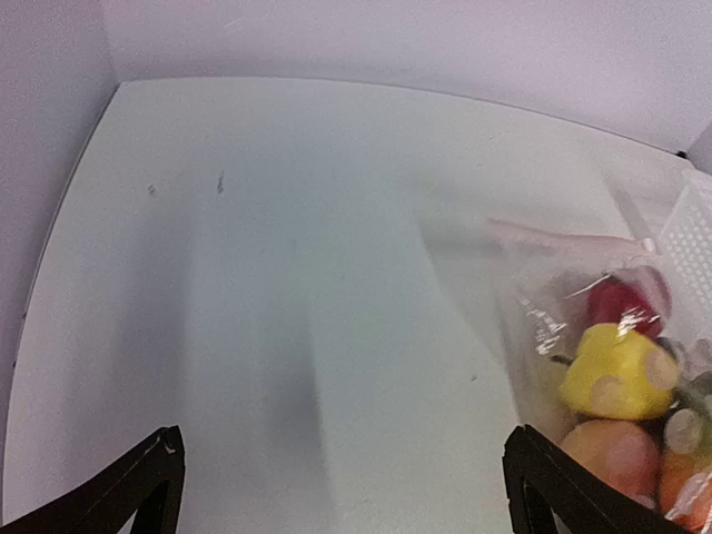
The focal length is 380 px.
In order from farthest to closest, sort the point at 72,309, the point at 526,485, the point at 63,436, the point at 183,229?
the point at 183,229
the point at 72,309
the point at 63,436
the point at 526,485

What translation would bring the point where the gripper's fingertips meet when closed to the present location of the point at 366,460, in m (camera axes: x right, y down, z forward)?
(0.014, 0.073, 0.124)

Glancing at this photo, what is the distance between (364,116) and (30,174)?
1.142 ft

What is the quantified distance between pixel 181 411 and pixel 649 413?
0.313 metres

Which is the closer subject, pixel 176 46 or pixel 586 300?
pixel 586 300

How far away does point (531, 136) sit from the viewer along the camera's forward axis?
0.453m

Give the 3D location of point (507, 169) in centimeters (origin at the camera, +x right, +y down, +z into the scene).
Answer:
(18.6, -10.4, 39.8)

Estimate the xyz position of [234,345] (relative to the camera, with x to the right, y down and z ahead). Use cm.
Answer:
(-7.5, 5.7, 24.4)

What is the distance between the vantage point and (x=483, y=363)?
265mm

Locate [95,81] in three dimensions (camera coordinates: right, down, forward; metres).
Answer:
(-0.285, -0.203, 0.332)

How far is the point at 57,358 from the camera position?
0.212m

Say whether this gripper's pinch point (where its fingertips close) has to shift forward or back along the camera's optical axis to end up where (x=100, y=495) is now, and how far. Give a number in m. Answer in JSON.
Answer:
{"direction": "back", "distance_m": 0.037}

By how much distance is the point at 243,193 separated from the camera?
0.317 meters

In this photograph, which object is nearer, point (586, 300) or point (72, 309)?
point (72, 309)

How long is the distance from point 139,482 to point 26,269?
0.288 m

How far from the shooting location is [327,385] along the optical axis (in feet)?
0.788

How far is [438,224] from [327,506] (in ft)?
0.807

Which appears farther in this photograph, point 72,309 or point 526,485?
point 72,309

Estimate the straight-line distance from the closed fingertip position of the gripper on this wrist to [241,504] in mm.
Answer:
148

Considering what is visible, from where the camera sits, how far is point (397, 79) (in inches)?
18.78

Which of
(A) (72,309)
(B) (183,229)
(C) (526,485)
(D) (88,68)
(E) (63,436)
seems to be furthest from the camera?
(D) (88,68)

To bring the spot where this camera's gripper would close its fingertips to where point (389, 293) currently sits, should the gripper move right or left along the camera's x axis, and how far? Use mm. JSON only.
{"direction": "right", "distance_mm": 34}

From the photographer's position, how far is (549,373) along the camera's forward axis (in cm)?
26.7

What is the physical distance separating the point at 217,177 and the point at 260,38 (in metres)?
0.214

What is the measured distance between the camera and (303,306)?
0.269 metres

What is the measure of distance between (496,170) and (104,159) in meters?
0.418

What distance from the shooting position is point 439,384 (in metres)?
0.251
